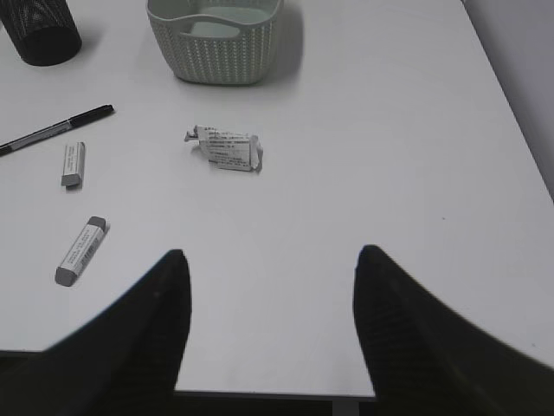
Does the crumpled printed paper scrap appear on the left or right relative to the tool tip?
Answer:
left
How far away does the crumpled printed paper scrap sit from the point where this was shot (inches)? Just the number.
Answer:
17
